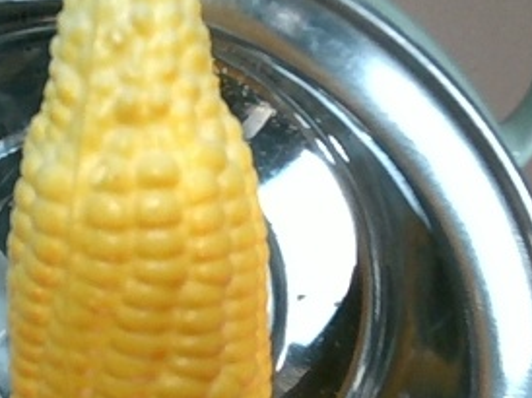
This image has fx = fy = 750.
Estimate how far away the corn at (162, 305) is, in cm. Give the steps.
Actual size: about 4.3 cm
Edges: (8, 309), (268, 303)
Apparent size = sqrt((268 - 8)^2 + (309 - 303)^2) = 260 px
Depth = focal length * actual size / apparent size = 750 * 4.3 / 260 = 12.4 cm
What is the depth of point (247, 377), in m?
0.127
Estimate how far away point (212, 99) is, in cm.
11.7
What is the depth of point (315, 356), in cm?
25.8
